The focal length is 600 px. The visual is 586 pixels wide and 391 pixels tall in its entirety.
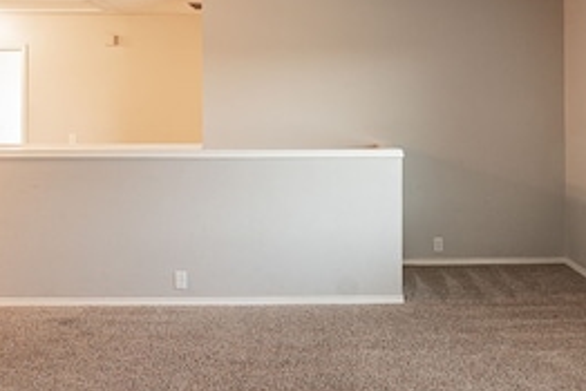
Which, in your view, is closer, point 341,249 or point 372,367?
point 372,367

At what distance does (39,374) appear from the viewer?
11.2 ft

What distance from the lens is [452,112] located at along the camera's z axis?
5.26 m

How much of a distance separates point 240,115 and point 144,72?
2.12 m

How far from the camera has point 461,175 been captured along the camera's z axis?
208 inches

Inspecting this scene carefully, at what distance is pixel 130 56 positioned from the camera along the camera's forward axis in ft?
23.5

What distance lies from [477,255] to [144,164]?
9.61ft

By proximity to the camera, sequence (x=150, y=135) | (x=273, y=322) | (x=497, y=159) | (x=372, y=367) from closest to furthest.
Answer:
1. (x=372, y=367)
2. (x=273, y=322)
3. (x=497, y=159)
4. (x=150, y=135)

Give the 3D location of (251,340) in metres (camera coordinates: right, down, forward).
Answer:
(-0.20, 0.83, 3.72)

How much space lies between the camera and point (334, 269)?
14.3 ft

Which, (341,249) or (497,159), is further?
(497,159)

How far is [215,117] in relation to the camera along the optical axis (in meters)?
5.59

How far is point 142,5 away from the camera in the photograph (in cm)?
638

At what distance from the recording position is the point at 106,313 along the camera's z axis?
4387mm

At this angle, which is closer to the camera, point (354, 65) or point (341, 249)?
point (341, 249)

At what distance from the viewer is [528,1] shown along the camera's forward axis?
5.03 meters

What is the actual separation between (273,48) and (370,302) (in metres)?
2.48

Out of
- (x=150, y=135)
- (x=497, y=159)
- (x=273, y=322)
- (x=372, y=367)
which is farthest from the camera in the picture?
(x=150, y=135)

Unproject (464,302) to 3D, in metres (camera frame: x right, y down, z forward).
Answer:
(1.24, 0.76, 4.21)

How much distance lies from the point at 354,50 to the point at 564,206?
7.83 feet

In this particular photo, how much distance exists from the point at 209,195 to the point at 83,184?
862mm

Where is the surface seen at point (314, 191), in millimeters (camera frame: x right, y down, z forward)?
(185, -45, 4347)

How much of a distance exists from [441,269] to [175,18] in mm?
4164
